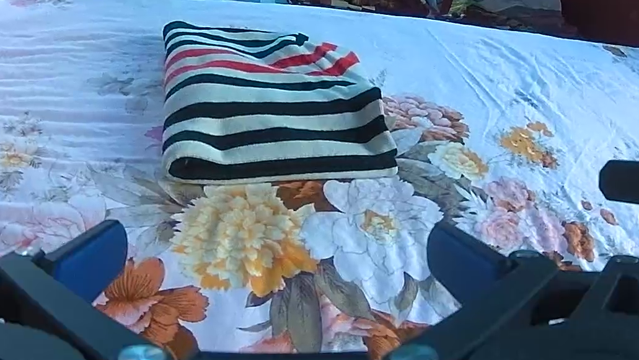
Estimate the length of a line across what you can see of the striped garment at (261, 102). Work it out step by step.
Real size ≈ 21.5 cm
Edge pixels: (165, 102), (380, 102)
Size in pixels = 380 - 165 = 215 px
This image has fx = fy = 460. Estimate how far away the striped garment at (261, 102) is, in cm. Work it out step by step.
Distance from the camera = focal length × real size / size in pixels = 460 × 21.5 / 215 = 46.0 cm
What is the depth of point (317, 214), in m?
0.385
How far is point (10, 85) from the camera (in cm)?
50.3
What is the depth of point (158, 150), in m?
0.440
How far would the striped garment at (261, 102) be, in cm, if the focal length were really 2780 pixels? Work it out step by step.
Distance from the camera = focal length × real size / size in pixels = 2780 × 21.5 / 215 = 278.0 cm
